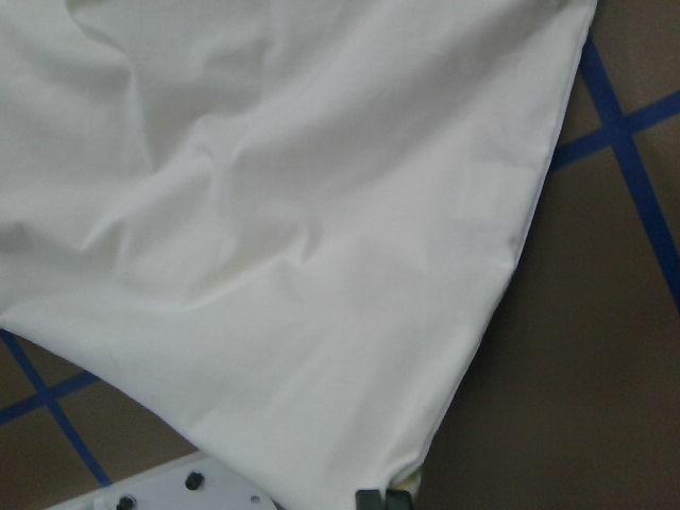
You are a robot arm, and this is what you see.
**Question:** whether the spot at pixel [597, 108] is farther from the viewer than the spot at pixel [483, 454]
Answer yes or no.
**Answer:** No

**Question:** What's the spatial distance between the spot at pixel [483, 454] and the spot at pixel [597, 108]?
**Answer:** As the crow flies, the spot at pixel [483, 454] to the spot at pixel [597, 108] is 20.1 centimeters.

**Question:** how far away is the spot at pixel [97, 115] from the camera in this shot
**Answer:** The spot at pixel [97, 115] has a depth from the camera of 28.6 centimeters.

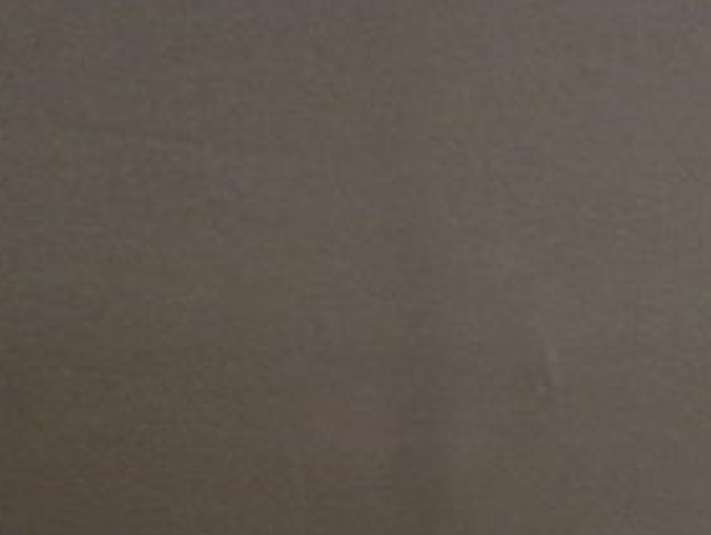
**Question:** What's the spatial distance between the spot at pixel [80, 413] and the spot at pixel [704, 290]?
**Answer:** As the crow flies, the spot at pixel [80, 413] to the spot at pixel [704, 290] is 8.0 centimeters.

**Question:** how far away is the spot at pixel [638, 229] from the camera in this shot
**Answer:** The spot at pixel [638, 229] has a depth from the camera of 14.9 centimeters.

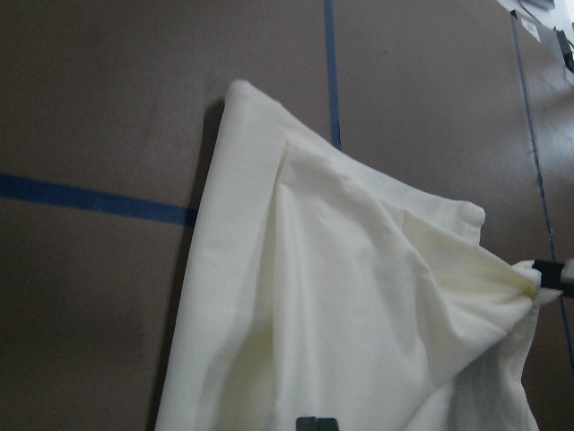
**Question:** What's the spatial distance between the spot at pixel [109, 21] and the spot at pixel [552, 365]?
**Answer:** As the crow flies, the spot at pixel [109, 21] to the spot at pixel [552, 365] is 54.1 centimeters.

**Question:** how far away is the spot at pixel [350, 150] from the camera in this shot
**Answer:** The spot at pixel [350, 150] has a depth from the camera of 33.0 centimeters.

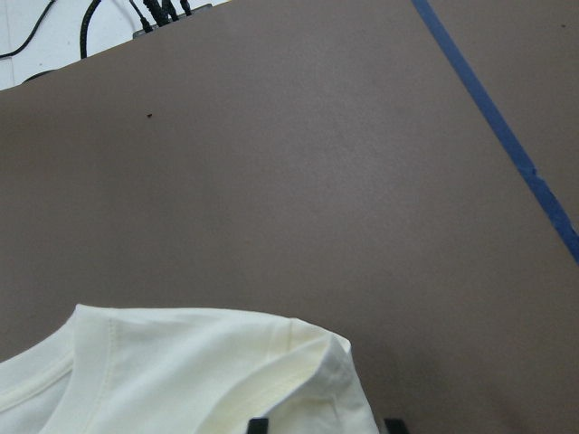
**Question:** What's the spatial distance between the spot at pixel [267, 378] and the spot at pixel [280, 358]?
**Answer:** As the crow flies, the spot at pixel [267, 378] to the spot at pixel [280, 358] is 1.1 centimeters.

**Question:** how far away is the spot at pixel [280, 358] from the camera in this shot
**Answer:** The spot at pixel [280, 358] has a depth from the camera of 20.9 centimeters.

